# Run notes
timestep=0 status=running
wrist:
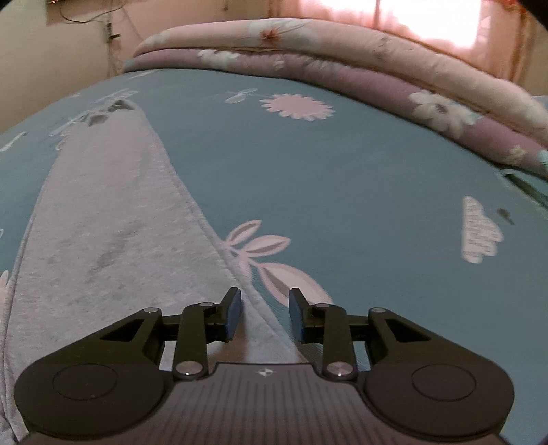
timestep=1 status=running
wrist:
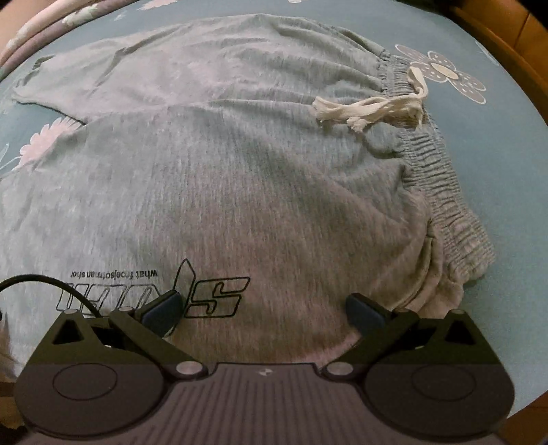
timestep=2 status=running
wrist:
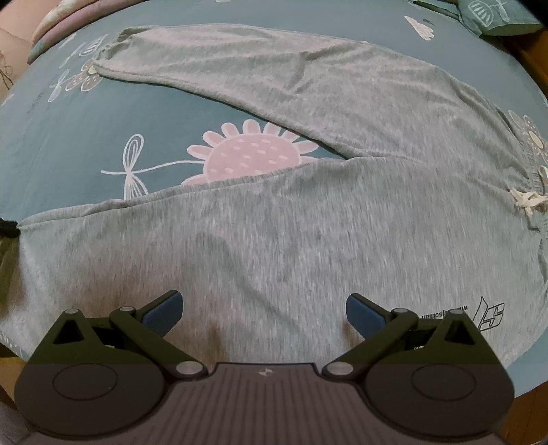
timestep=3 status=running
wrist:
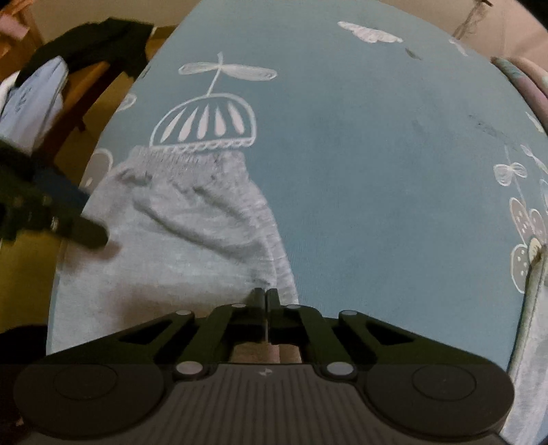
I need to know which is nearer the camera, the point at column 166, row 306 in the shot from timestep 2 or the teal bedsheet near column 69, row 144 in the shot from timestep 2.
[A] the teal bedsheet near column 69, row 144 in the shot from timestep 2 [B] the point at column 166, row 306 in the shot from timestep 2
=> B
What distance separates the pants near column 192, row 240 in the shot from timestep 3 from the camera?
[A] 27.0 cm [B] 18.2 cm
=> B
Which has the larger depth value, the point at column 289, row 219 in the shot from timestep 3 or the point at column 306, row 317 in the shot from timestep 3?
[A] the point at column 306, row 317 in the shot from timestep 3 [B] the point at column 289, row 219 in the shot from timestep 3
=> B
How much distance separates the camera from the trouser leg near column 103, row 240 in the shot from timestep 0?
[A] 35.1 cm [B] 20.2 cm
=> B
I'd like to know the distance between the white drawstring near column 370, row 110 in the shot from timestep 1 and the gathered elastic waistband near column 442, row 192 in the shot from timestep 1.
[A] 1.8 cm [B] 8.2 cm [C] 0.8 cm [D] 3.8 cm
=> B
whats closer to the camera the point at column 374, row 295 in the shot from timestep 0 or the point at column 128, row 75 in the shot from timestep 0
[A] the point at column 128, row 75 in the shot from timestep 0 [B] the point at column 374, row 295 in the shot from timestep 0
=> B
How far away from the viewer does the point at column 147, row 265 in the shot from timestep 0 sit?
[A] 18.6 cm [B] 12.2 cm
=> A
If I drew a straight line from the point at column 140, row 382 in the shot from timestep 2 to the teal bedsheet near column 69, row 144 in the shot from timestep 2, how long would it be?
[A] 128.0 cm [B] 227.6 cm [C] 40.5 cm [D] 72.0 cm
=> C
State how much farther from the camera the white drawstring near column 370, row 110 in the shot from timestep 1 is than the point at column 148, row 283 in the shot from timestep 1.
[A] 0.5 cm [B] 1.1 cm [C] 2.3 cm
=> C
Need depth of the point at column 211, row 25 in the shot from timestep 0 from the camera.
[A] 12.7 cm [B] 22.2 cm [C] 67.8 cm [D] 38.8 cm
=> C
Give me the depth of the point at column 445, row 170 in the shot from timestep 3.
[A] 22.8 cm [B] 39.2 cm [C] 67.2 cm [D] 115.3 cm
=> A
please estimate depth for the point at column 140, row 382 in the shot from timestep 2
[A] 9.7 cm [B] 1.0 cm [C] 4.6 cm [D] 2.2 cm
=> C
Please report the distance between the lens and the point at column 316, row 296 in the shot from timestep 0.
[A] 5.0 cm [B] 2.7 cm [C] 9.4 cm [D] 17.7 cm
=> D
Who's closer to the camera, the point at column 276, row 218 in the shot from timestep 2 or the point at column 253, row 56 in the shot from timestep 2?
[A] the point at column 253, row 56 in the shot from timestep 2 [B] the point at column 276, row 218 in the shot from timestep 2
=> B
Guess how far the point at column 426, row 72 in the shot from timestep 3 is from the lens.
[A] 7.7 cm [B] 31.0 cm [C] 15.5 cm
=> B
